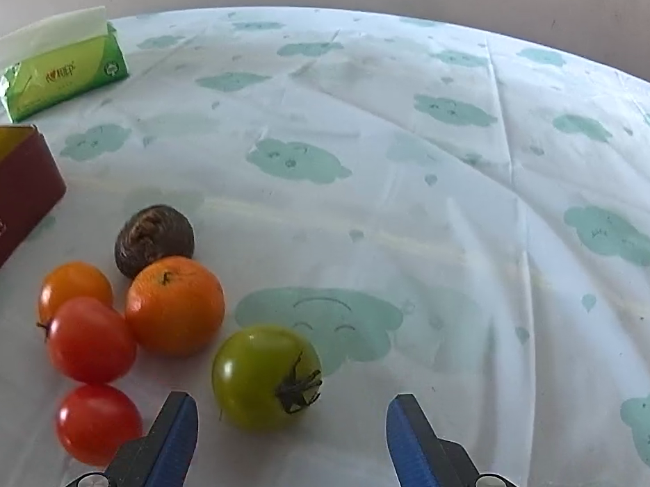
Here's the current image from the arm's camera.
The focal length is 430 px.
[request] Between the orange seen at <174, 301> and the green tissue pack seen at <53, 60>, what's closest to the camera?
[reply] The orange
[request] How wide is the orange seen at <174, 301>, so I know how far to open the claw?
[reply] 3.9 cm
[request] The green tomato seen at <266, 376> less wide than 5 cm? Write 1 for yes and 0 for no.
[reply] 1
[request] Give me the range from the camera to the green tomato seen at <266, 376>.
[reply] 13.2 cm
